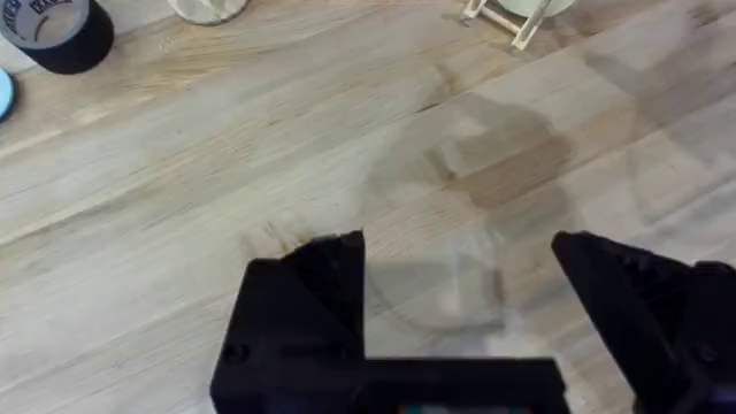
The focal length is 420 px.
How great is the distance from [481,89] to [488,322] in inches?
10.33

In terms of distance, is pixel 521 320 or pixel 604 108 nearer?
pixel 521 320

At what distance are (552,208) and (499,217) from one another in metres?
0.061

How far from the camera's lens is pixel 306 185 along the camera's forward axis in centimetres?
45.4

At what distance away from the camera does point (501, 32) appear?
50.3cm

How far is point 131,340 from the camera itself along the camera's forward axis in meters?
0.413

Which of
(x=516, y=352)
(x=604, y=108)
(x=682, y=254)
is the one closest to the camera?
(x=516, y=352)

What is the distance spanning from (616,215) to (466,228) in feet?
0.554

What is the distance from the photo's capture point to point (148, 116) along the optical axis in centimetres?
46.3

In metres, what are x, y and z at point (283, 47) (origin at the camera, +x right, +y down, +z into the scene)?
(-0.094, -0.190, 0.487)

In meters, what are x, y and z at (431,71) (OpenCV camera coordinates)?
(0.078, -0.162, 0.488)

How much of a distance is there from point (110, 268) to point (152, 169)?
0.361 feet

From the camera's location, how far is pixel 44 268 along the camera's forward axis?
42.4cm

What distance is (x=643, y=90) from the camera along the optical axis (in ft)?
1.624

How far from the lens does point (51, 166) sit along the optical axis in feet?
1.464

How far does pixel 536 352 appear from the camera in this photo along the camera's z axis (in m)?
0.427

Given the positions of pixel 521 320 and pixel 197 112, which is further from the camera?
pixel 197 112

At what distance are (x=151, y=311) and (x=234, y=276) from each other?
0.087 metres

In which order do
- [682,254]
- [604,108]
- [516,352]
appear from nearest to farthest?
[516,352]
[682,254]
[604,108]

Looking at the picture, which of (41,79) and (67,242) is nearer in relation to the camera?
(67,242)

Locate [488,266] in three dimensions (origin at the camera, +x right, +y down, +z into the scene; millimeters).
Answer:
(131, 58, 443)

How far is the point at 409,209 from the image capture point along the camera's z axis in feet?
1.486

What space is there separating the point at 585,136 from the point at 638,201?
3.64 inches
